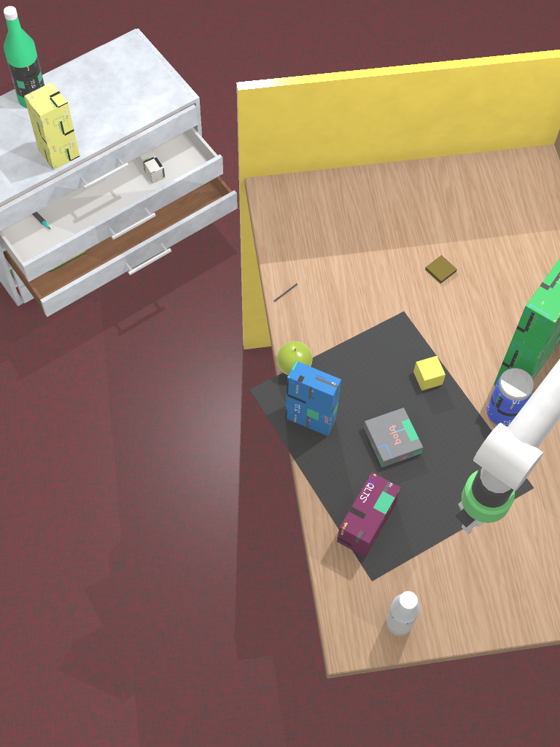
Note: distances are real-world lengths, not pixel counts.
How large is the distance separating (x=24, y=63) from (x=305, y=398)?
1.280m

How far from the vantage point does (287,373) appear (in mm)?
2159

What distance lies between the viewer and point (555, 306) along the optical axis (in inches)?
75.90

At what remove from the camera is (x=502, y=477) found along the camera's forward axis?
4.816 feet

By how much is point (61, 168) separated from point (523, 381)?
4.471ft

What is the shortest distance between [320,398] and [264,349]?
1090mm

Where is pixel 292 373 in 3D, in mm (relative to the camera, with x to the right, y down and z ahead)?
(23, -1, 1999)

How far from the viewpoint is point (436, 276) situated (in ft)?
7.527

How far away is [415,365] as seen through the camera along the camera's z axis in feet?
7.131

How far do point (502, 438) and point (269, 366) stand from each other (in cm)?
163.5

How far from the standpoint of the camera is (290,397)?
81.12 inches

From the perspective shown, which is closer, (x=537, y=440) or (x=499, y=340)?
(x=537, y=440)

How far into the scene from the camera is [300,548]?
2.820 metres

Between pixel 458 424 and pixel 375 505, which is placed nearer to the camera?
pixel 375 505

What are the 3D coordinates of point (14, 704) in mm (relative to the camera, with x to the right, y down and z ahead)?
(-624, 779, 2629)

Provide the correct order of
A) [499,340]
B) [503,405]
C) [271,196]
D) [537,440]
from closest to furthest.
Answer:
[537,440] < [503,405] < [499,340] < [271,196]

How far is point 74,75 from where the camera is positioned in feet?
9.699
